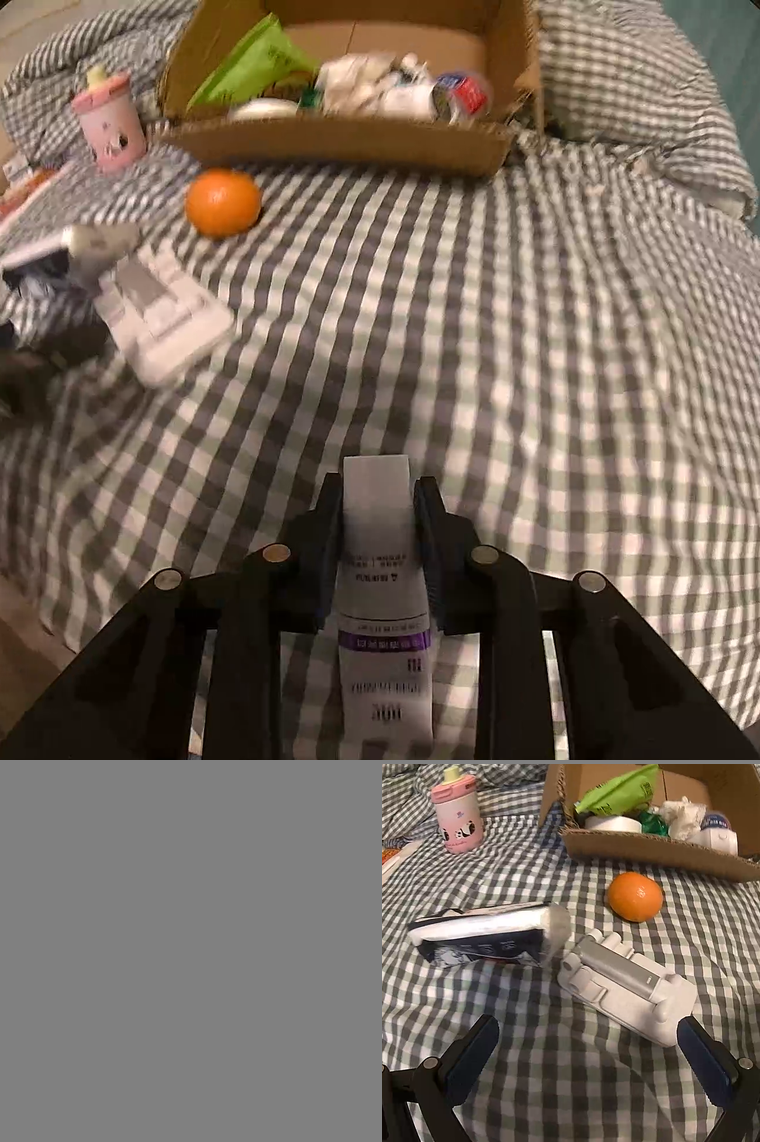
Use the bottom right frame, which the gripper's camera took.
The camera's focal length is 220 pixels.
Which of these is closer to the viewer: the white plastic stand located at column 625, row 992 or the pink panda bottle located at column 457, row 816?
the white plastic stand
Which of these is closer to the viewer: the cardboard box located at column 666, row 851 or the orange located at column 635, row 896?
the orange
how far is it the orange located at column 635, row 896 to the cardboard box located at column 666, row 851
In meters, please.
Estimated: 0.091 m.
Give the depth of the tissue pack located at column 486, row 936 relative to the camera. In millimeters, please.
Its depth is about 130 mm.
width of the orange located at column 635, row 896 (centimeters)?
Best guess: 5.4 cm.
